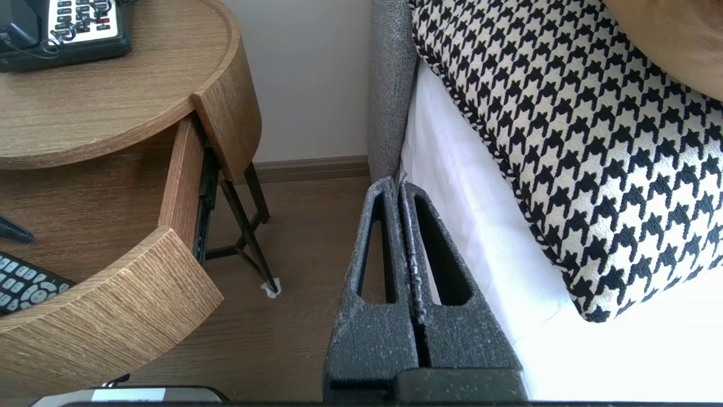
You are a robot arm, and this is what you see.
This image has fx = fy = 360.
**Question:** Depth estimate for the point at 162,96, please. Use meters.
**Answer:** 0.380

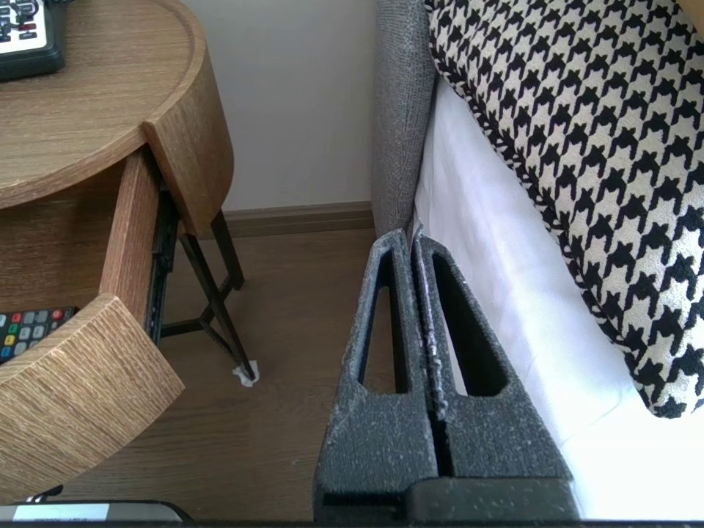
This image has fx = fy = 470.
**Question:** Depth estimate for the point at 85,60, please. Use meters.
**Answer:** 0.446

